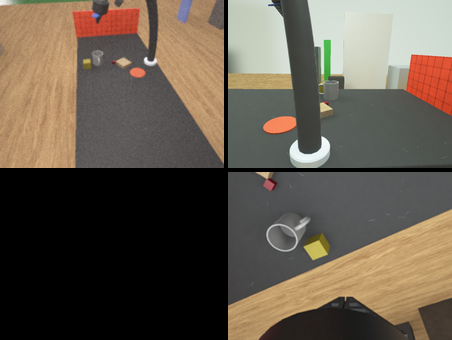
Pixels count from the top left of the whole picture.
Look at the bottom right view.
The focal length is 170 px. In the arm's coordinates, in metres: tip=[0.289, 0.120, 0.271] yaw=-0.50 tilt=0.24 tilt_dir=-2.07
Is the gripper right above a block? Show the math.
Block: pixel (270, 184)
Where the gripper would land: (354, 192)
Error right in the image ~ -0.199 m
Error up in the image ~ 0.024 m
Image right, in the arm's axes = (cos(yaw), sin(yaw)) = (cos(-0.50), sin(-0.50)) = (0.878, -0.479)
Image up, in the arm's axes = (-sin(yaw), cos(yaw)) = (0.479, 0.878)
Move = error right * image right + error up * image up = -0.199 * (0.878, -0.479) + 0.024 * (0.479, 0.878) = (-0.163, 0.116) m
New position = tip + move = (0.289, 0.120) + (-0.163, 0.116) = (0.126, 0.236) m
Distance to move = sqrt((-0.163)**2 + 0.116**2) = 0.200 m
Lined up (within 0.02 m)? 0.200 >= 0.02, so no
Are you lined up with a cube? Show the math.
Cube: pixel (317, 246)
Where the gripper would land: (354, 192)
Error right in the image ~ -0.101 m
Error up in the image ~ -0.129 m
Image right, in the arm's axes = (cos(yaw), sin(yaw)) = (cos(-0.50), sin(-0.50)) = (0.878, -0.479)
Image up, in the arm's axes = (-sin(yaw), cos(yaw)) = (0.479, 0.878)
Move = error right * image right + error up * image up = -0.101 * (0.878, -0.479) + (-0.129) * (0.479, 0.878) = (-0.150, -0.065) m
New position = tip + move = (0.289, 0.120) + (-0.150, -0.065) = (0.139, 0.055) m
Distance to move = sqrt((-0.150)**2 + (-0.065)**2) = 0.163 m
Lined up (within 0.02 m)? 0.163 >= 0.02, so no
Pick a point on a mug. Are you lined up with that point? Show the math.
Mug: pixel (284, 234)
Where the gripper would land: (354, 192)
Error right in the image ~ -0.199 m
Error up in the image ~ -0.111 m
Image right, in the arm's axes = (cos(yaw), sin(yaw)) = (cos(-0.50), sin(-0.50)) = (0.878, -0.479)
Image up, in the arm's axes = (-sin(yaw), cos(yaw)) = (0.479, 0.878)
Move = error right * image right + error up * image up = -0.199 * (0.878, -0.479) + (-0.111) * (0.479, 0.878) = (-0.228, -0.002) m
New position = tip + move = (0.289, 0.120) + (-0.228, -0.002) = (0.061, 0.118) m
Distance to move = sqrt((-0.228)**2 + (-0.002)**2) = 0.228 m
Lined up (within 0.02 m)? 0.228 >= 0.02, so no
